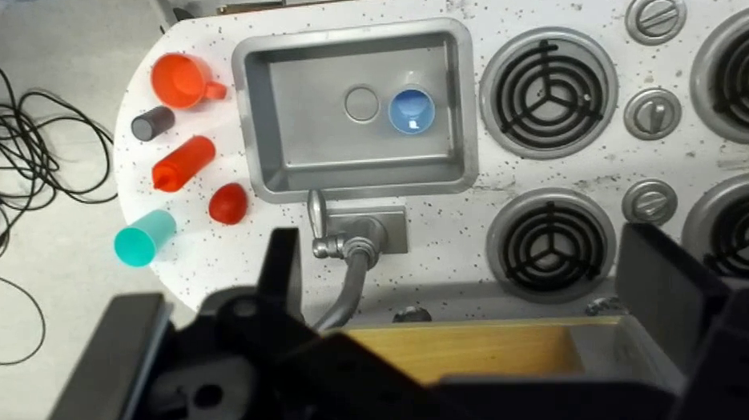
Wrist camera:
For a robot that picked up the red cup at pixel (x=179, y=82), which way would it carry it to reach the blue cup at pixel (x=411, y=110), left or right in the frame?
Right
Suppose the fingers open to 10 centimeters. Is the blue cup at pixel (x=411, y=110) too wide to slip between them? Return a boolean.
False
